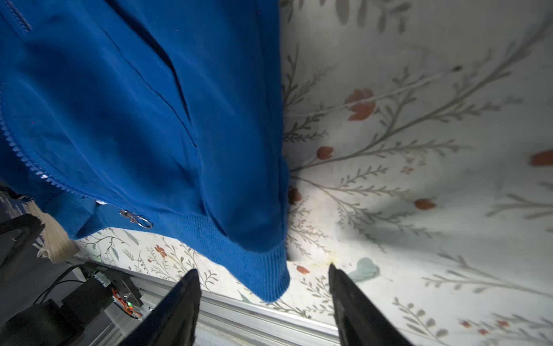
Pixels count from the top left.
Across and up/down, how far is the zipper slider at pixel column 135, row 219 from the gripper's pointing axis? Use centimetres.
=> The alignment correction needed for the zipper slider at pixel column 135, row 219 in the gripper's frame is 13.8 cm left and 4.2 cm down.
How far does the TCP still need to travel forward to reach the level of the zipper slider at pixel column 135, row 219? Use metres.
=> 0.093 m or so.
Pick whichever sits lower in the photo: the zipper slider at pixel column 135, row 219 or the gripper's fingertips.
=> The gripper's fingertips are lower in the photo.
